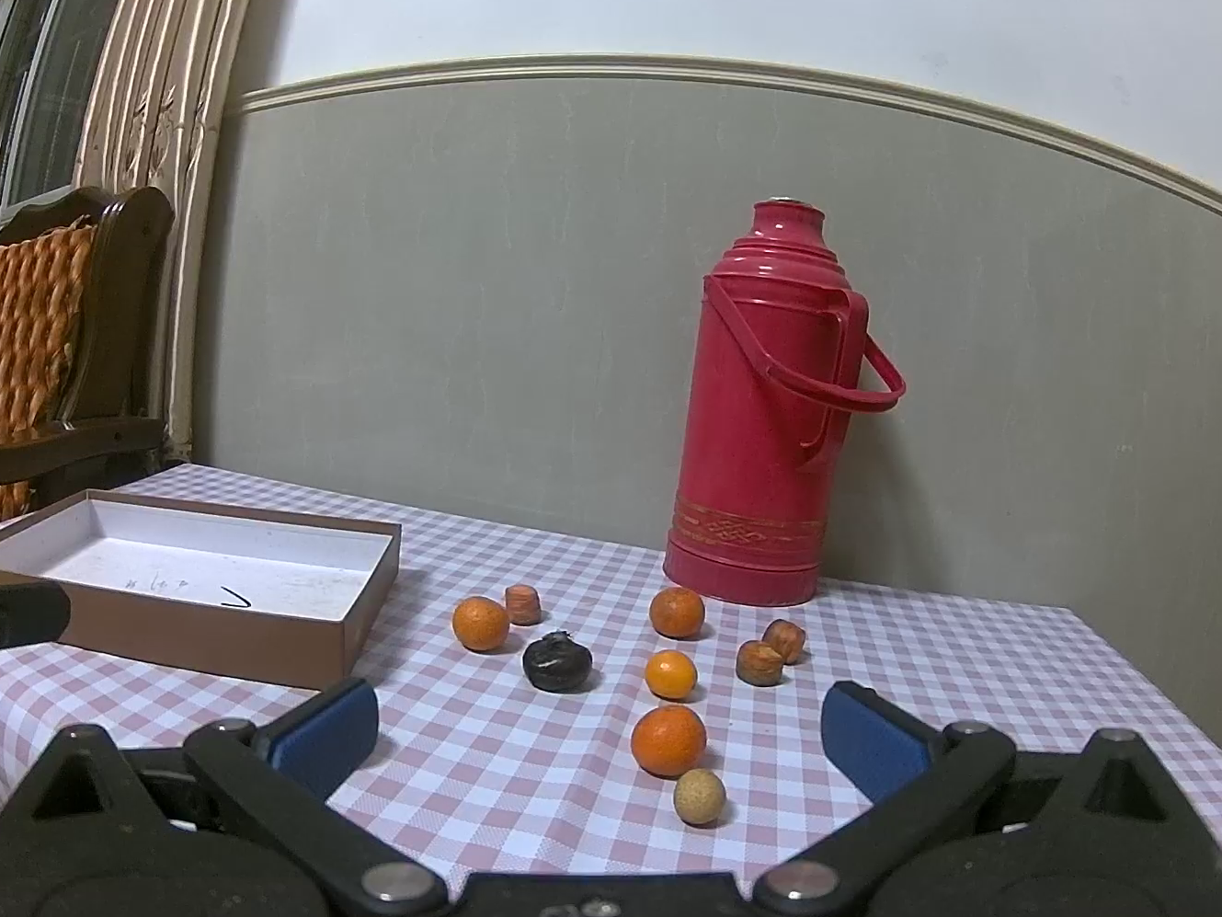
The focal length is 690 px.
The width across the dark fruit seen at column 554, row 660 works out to 1.6 inches.
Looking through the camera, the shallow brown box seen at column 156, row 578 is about 18.8 inches away.
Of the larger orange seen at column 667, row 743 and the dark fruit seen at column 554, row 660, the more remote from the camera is the dark fruit.
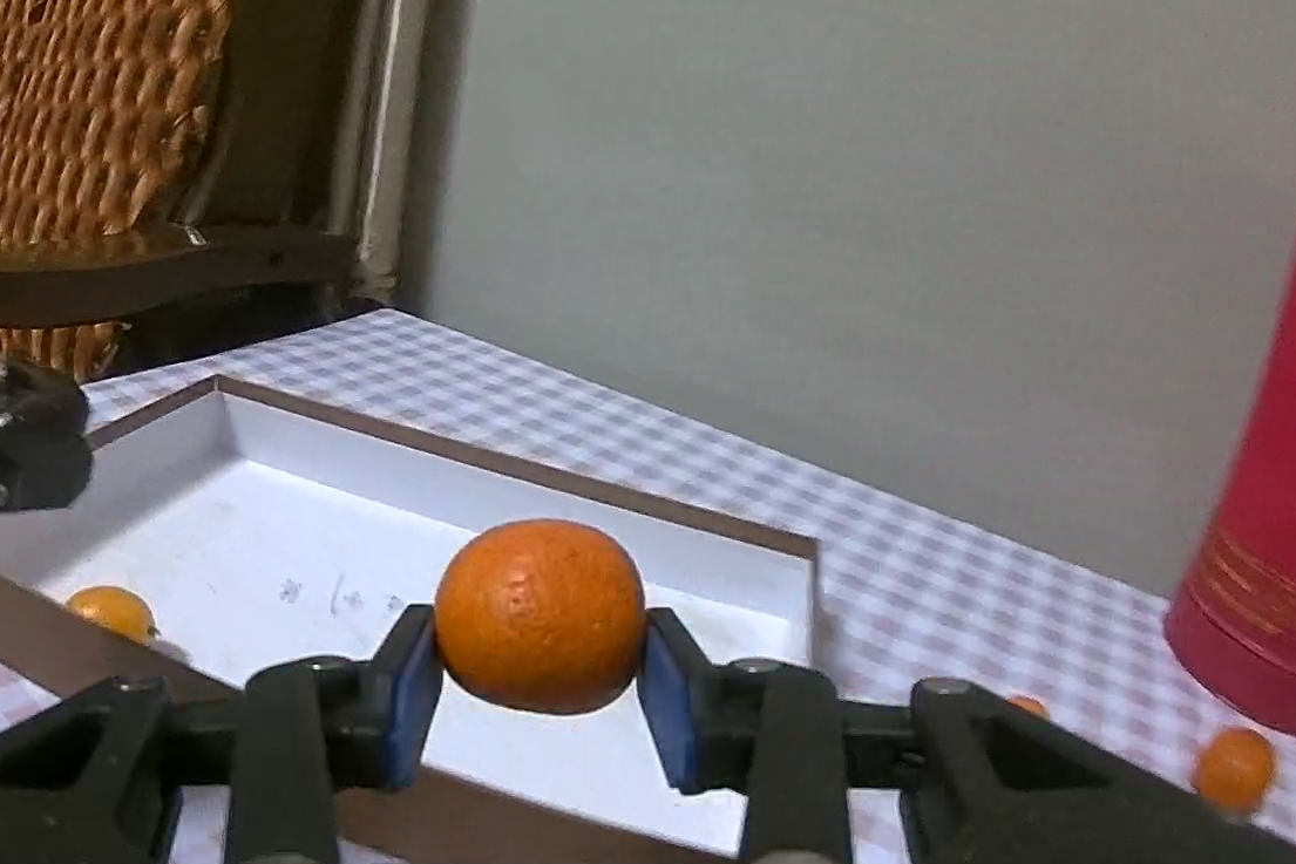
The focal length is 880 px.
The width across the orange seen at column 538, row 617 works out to 1.3 inches.
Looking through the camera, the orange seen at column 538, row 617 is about 5.1 inches away.
